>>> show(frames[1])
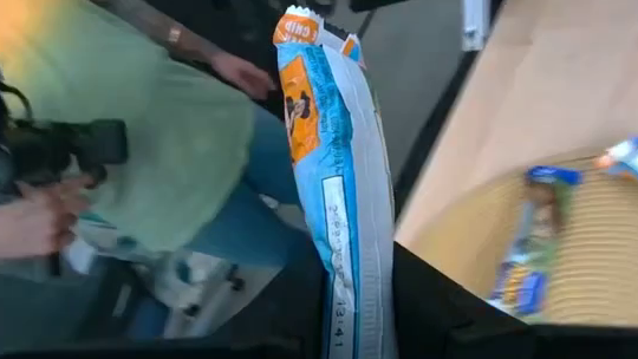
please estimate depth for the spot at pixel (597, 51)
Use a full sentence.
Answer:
From the lens, the spot at pixel (597, 51) is about 34.5 centimetres away.
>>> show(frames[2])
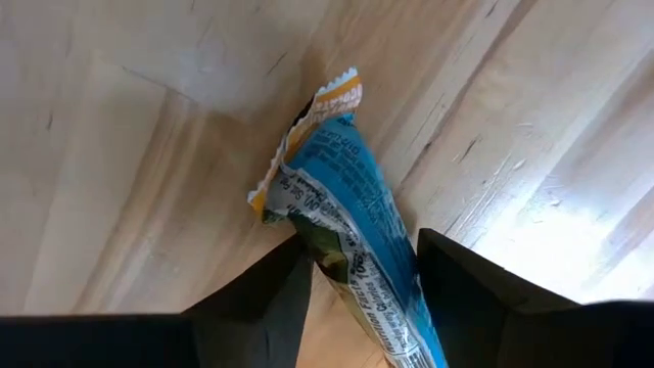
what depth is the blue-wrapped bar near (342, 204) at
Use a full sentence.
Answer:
The camera sees the blue-wrapped bar near (342, 204) at a depth of 7.8 centimetres.
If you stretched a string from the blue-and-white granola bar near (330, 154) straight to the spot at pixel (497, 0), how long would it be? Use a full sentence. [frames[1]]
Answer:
The distance separating the blue-and-white granola bar near (330, 154) and the spot at pixel (497, 0) is roughly 47.9 centimetres.
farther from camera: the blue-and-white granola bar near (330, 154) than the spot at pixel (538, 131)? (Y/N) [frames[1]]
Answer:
N
